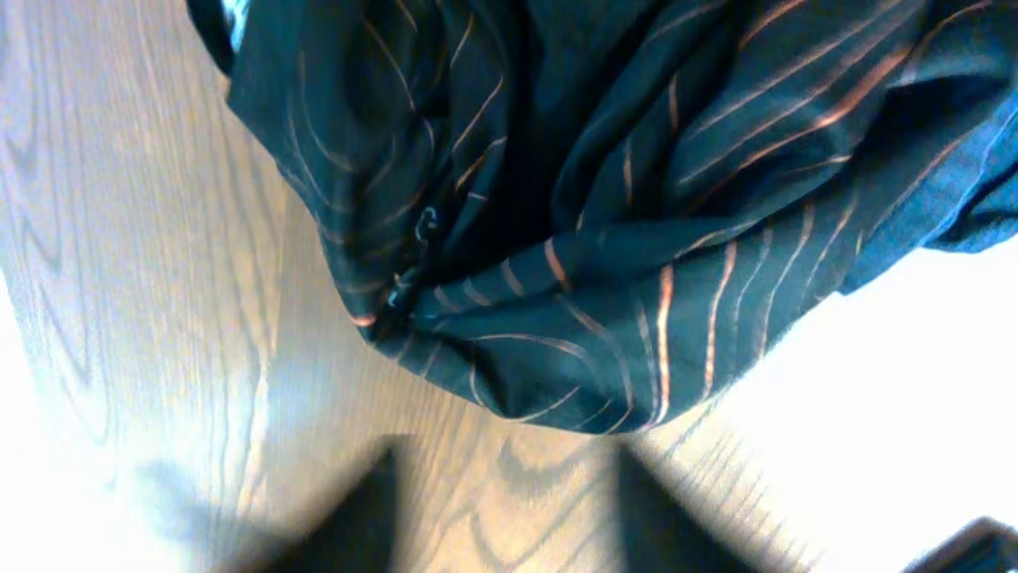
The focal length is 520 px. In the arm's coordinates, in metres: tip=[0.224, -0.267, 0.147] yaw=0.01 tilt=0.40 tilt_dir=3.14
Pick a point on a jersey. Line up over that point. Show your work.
Jersey: at (638, 207)
Where the gripper would land: (645, 226)
Offset right in the image ≈ 0.008 m
Offset up in the image ≈ 0.032 m
Image right, in the arm's axes = (cos(yaw), sin(yaw)) = (cos(0.01), sin(0.01)) = (1.000, 0.010)
Image up, in the arm's axes = (-sin(yaw), cos(yaw)) = (-0.010, 1.000)
Move = offset right × image right + offset up × image up = 0.008 × (1.000, 0.010) + 0.032 × (-0.010, 1.000) = (0.008, 0.032) m
Target = tip + move = (0.224, -0.267) + (0.008, 0.032) = (0.232, -0.235) m
Distance to move = √(0.008² + 0.032²) = 0.033 m
Lined up before the move (within 0.02 m)? 0.033 ≥ 0.02, so no
